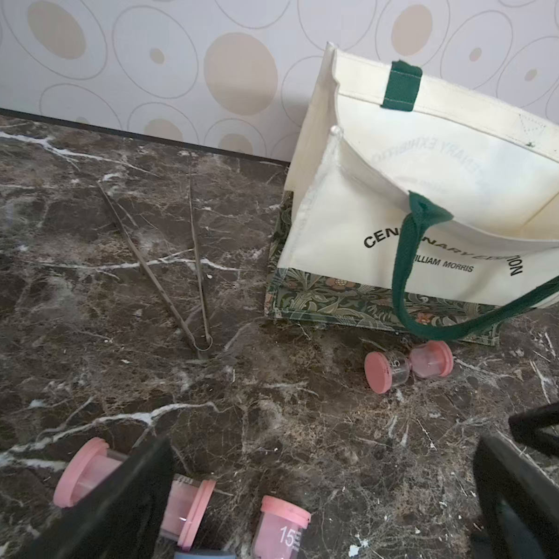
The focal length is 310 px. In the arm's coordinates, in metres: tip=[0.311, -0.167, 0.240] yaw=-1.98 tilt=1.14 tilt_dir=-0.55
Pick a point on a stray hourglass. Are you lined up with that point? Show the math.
Stray hourglass: at (408, 365)
Going straight down, the gripper lands at: (241, 505)
Offset right in the image ≈ 0.163 m
Offset up in the image ≈ 0.124 m
Image right, in the arm's axes = (cos(yaw), sin(yaw)) = (cos(-1.98), sin(-1.98)) = (-0.398, -0.917)
Image up, in the arm's axes = (-sin(yaw), cos(yaw)) = (0.917, -0.398)
Move = offset right × image right + offset up × image up = 0.163 × (-0.398, -0.917) + 0.124 × (0.917, -0.398) = (0.049, -0.199) m
Goal = tip + move = (0.311, -0.167) + (0.049, -0.199) = (0.360, -0.366) m
Length of the move = √(0.049² + (-0.199)²) = 0.205 m
Lined up (within 0.02 m)? 0.205 ≥ 0.02, so no
